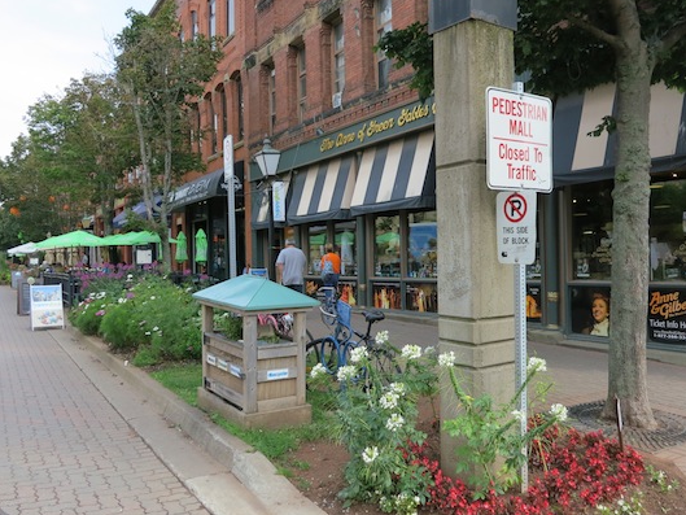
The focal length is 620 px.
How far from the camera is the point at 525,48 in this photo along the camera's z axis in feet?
19.9

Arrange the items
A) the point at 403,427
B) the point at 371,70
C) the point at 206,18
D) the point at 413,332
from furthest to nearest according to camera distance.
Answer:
the point at 206,18 > the point at 371,70 > the point at 413,332 > the point at 403,427

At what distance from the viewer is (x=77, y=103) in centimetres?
2255

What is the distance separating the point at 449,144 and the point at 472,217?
54cm

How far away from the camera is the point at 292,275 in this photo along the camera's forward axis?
1237 centimetres

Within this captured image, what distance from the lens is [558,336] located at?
10.3 meters

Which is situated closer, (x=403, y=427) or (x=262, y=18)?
(x=403, y=427)

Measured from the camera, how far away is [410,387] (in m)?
4.48

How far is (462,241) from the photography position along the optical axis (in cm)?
388

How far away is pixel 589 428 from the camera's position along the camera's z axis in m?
5.47

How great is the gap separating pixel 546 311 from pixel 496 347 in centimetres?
725

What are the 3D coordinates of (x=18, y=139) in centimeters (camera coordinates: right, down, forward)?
(-1970, -718, 3872)

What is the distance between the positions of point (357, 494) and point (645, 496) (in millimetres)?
1853

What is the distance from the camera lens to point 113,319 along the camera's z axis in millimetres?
10463

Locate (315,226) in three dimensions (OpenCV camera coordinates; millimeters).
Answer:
(-818, -945, 18917)

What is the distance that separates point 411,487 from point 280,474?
130cm

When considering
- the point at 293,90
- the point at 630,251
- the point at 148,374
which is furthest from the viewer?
the point at 293,90

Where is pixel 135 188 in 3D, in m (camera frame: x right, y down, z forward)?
(-8.44, -2.80, 25.72)

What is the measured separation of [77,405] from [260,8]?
57.4ft

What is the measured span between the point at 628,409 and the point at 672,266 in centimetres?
432

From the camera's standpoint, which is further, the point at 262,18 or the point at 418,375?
the point at 262,18

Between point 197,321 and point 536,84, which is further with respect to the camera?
point 197,321

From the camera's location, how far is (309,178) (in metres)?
18.6
